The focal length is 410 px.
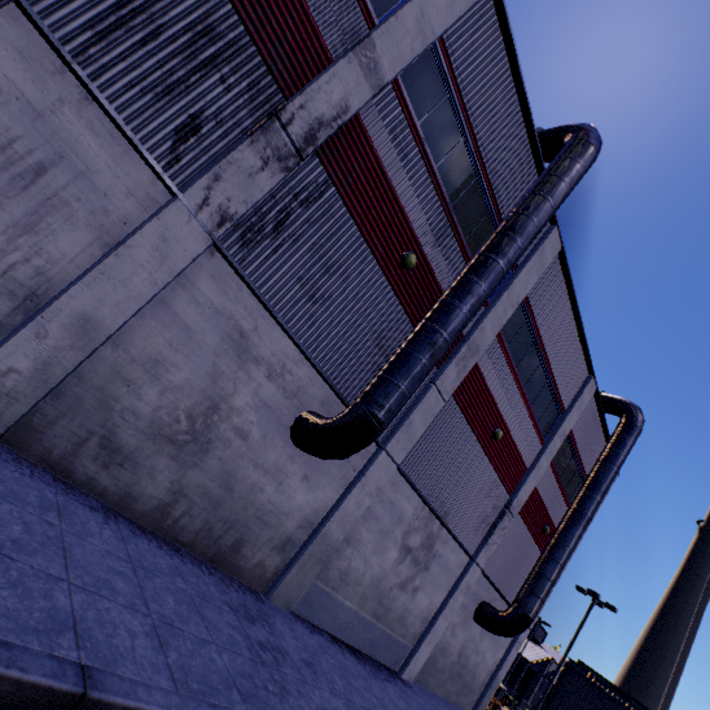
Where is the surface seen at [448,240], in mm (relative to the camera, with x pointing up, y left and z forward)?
(3195, -2621, 12055)

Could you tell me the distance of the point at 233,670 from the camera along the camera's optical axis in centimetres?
557

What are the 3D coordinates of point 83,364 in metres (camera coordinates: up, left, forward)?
(-0.18, 4.66, 6.88)

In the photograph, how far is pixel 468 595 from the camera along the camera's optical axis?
1671cm

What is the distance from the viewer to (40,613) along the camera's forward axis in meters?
3.71

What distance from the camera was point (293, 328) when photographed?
30.7 feet

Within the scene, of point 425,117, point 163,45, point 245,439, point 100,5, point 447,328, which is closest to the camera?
point 100,5

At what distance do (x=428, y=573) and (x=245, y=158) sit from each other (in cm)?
1412

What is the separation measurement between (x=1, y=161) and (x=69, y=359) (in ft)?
9.71

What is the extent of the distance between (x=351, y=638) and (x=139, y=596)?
9.61 metres

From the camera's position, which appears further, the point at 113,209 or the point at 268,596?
the point at 268,596

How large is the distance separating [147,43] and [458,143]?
7.88m

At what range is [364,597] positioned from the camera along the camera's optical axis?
1266cm

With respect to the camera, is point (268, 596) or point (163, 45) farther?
point (268, 596)

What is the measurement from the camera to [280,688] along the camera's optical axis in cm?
619

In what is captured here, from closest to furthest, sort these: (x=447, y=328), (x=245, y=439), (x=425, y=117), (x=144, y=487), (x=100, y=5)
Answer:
(x=100, y=5), (x=144, y=487), (x=245, y=439), (x=447, y=328), (x=425, y=117)

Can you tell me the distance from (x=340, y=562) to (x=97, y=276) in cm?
965

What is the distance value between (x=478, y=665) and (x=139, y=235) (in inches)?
870

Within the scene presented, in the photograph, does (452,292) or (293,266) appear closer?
(293,266)

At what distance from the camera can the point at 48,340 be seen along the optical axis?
6.34 metres

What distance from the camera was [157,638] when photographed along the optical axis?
4.84 m

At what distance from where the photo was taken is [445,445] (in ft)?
45.2

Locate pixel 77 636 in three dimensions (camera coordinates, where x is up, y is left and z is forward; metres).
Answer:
(-2.78, 2.74, 3.80)
